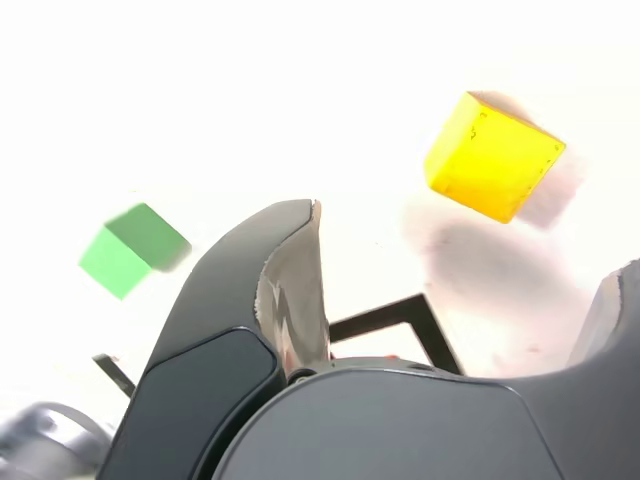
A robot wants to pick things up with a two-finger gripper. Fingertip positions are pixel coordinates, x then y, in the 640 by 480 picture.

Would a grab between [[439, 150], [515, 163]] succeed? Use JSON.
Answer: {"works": false, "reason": "too_narrow"}

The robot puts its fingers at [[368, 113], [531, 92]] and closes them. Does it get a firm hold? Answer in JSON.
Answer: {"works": false, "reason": "slips"}

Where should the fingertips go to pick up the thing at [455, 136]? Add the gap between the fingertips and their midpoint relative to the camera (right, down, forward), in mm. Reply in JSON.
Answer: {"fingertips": [[393, 155], [575, 139]], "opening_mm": 83, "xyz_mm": [80, -45, 189]}

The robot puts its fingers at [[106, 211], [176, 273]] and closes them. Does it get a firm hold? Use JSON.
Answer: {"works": true}

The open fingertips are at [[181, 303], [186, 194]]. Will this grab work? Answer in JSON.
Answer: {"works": false, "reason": "slips"}

